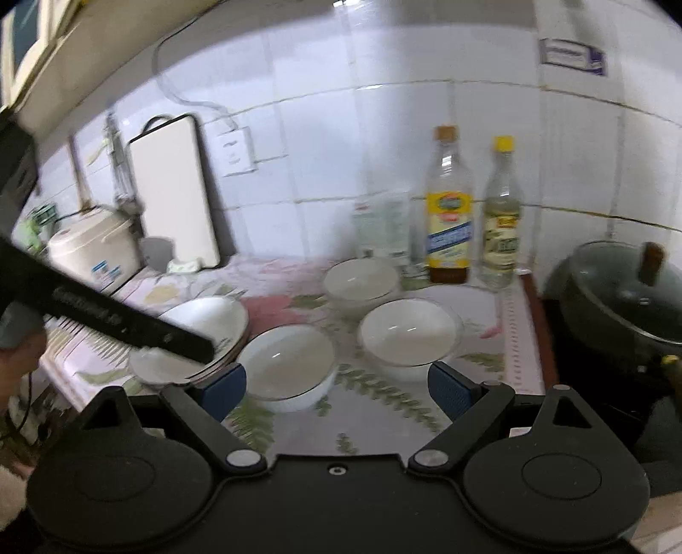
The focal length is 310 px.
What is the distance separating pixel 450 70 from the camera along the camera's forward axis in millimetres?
379

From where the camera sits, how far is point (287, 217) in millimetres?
645

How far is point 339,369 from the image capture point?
1.349ft

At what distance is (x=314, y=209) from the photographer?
614 millimetres

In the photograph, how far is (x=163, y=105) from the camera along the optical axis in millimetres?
562

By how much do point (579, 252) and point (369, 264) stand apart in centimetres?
34.0

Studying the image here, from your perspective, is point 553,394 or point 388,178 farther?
point 388,178

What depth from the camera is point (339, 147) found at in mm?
520

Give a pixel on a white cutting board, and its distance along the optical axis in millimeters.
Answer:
(175, 192), 654 millimeters

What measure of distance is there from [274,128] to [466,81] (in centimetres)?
35.5

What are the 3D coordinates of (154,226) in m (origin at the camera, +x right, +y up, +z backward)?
(-0.487, 0.186, -0.733)

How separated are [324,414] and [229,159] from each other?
0.531 meters

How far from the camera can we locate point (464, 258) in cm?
49.9

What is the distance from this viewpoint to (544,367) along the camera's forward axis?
0.344 m

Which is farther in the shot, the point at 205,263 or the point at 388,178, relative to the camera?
the point at 205,263

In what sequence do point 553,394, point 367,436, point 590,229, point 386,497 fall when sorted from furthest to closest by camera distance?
point 590,229 → point 367,436 → point 553,394 → point 386,497

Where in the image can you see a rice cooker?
(94, 252)

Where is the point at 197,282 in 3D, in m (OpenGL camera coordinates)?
(-0.322, 0.032, -0.680)

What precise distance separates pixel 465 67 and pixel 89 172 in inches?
43.88
